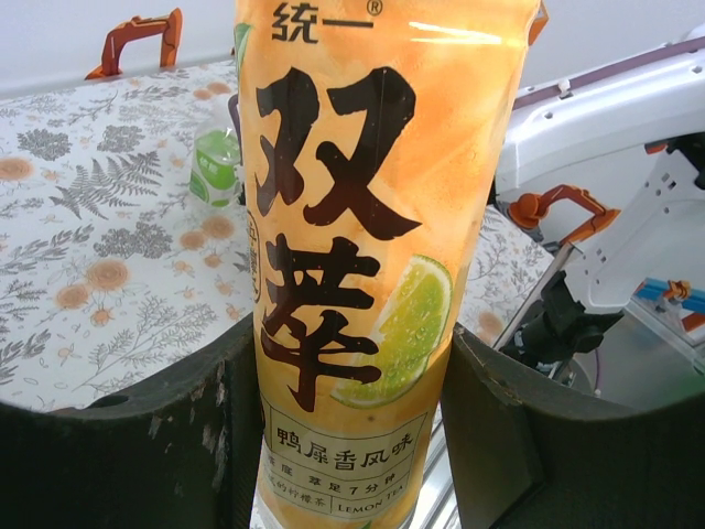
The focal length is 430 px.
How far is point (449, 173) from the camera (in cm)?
7.8
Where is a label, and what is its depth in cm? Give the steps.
Pixel: (346, 478)
Opposite edges: (264, 454), (411, 469)
Size in the image = sqrt((411 - 264)^2 + (469 - 454)^2) = 148 px
Real size: about 4.1 cm
Depth = focal length * real size / size in the image = 430 * 4.1 / 148 = 11.9 cm
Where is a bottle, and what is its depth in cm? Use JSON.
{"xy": [216, 182], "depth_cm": 53.1}
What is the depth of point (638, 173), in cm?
71.1
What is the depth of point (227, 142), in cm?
51.5
